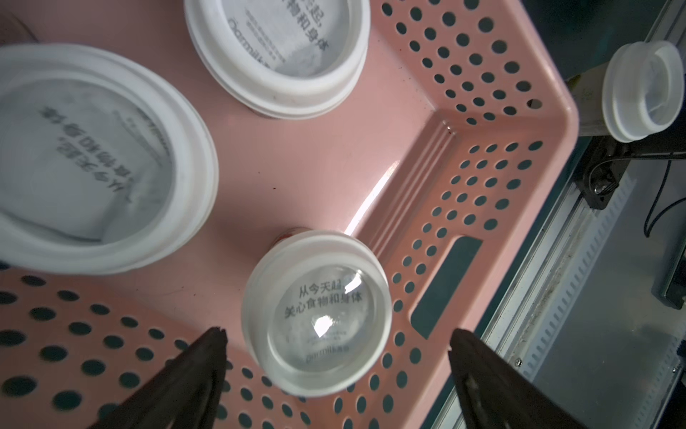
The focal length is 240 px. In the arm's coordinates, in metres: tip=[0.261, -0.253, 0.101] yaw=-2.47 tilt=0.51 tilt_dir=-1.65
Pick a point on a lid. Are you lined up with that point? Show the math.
Lid: pixel (315, 315)
Spot straight below the gripper: (326, 319)
Gap right in the image ≈ -0.005 m
Gap up in the image ≈ 0.004 m
Image right, in the arm's axes = (cos(yaw), sin(yaw)) = (cos(-2.47), sin(-2.47)) = (-0.783, -0.622)
Image up, in the arm's axes = (-sin(yaw), cos(yaw)) = (0.622, -0.783)
Move = gap right * image right + gap up * image up = -0.005 * (-0.783, -0.622) + 0.004 * (0.622, -0.783) = (0.006, 0.000) m
Goal = tip + move = (0.261, -0.253) + (0.006, 0.000) = (0.267, -0.253) m
Distance to move = sqrt(0.006^2 + 0.000^2) = 0.006 m
Lined up (within 0.02 m)? 0.006 < 0.02, so yes
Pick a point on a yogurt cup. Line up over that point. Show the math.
Yogurt cup: pixel (110, 168)
Spot straight below the gripper: (326, 319)
Gap right in the image ≈ -0.076 m
Gap up in the image ≈ 0.064 m
Image right, in the arm's axes = (cos(yaw), sin(yaw)) = (cos(-2.47), sin(-2.47)) = (-0.783, -0.622)
Image up, in the arm's axes = (-sin(yaw), cos(yaw)) = (0.622, -0.783)
Move = gap right * image right + gap up * image up = -0.076 * (-0.783, -0.622) + 0.064 * (0.622, -0.783) = (0.099, -0.003) m
Goal = tip + move = (0.261, -0.253) + (0.099, -0.003) = (0.360, -0.256) m
Distance to move = sqrt(0.099^2 + (-0.003)^2) = 0.099 m
Lined up already (within 0.02 m)? 0.099 >= 0.02, so no
